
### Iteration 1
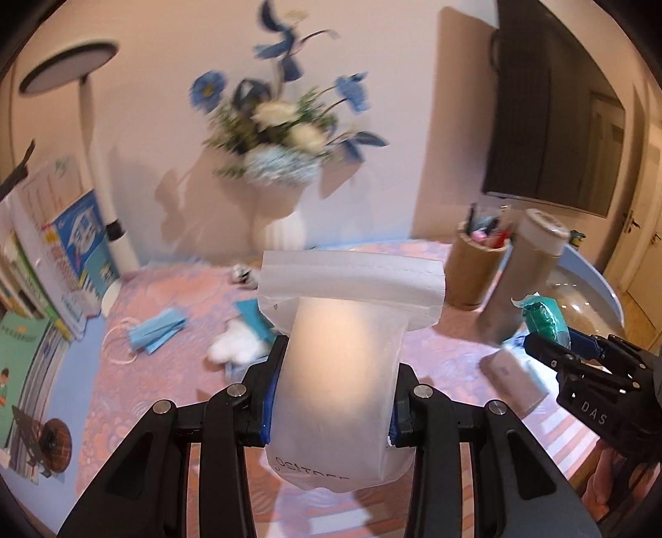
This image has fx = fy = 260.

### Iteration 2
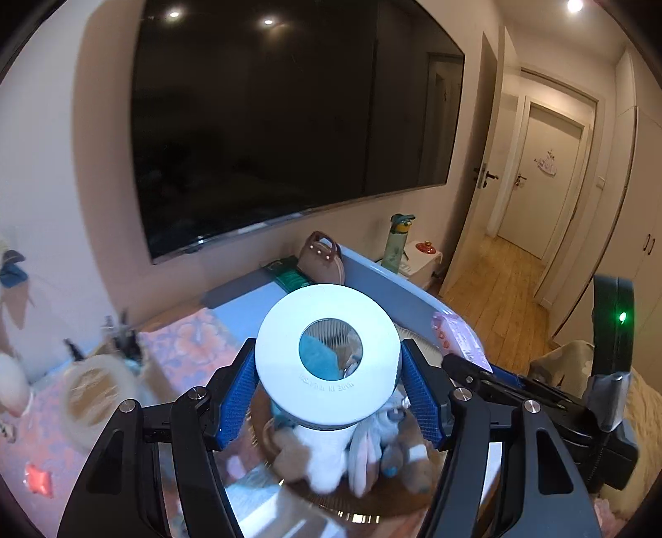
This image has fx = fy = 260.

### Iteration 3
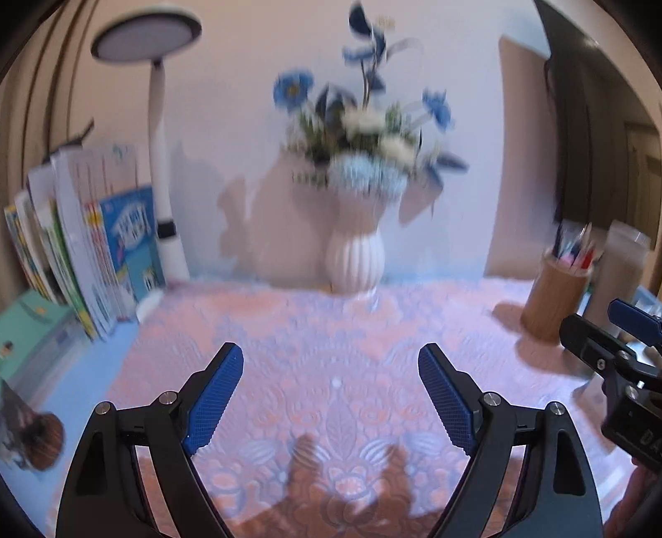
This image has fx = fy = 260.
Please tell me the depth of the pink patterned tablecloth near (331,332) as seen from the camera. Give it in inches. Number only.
12.5
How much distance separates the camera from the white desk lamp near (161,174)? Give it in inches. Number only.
12.4
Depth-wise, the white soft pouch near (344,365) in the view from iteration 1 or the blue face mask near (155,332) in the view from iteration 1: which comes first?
white soft pouch
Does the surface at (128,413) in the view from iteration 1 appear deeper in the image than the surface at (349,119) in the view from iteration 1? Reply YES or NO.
NO.
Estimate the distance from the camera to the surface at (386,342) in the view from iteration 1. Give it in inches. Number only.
3.6
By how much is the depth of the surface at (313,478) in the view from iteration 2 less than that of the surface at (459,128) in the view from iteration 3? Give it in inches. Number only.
7.8
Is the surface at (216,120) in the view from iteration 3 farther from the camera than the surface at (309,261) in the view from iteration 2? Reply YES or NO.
NO.
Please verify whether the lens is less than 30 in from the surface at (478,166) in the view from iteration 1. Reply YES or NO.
YES.
